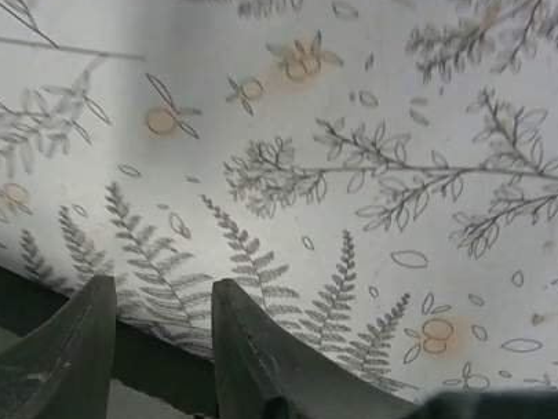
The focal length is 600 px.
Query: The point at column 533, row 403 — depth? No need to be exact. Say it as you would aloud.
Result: four centimetres
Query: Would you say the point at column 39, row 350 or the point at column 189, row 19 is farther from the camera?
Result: the point at column 189, row 19
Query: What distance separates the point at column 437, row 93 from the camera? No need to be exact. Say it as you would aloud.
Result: sixteen centimetres
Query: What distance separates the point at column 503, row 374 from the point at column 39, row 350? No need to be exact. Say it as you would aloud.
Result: sixteen centimetres
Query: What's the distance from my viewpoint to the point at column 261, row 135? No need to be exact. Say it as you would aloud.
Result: seventeen centimetres
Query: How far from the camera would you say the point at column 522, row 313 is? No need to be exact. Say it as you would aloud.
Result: nineteen centimetres
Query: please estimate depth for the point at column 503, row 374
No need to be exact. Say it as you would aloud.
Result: twenty centimetres
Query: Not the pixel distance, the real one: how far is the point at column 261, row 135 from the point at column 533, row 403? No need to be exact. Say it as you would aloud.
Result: fourteen centimetres
